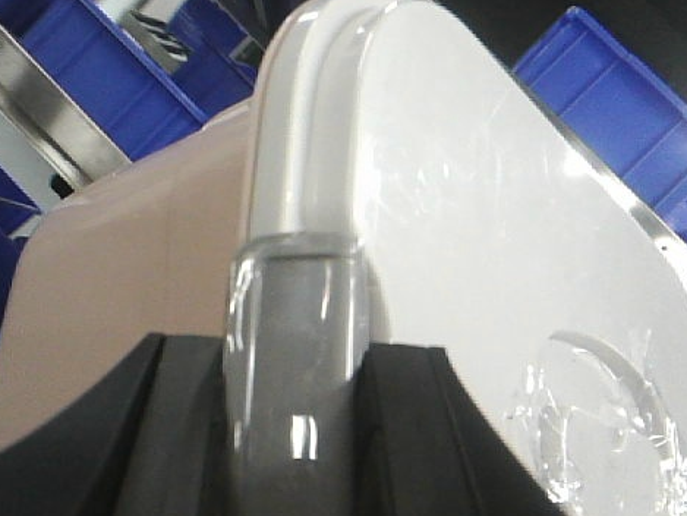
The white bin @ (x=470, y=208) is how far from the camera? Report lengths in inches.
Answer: 7 in.
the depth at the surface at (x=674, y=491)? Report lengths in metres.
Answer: 0.25 m.
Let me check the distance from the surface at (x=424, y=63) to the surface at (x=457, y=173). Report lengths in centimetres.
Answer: 3 cm.
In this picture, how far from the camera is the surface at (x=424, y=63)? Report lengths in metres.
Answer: 0.18 m.
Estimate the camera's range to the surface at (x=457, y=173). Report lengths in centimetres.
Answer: 18 cm.
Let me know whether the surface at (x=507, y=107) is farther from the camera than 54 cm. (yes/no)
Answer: No.
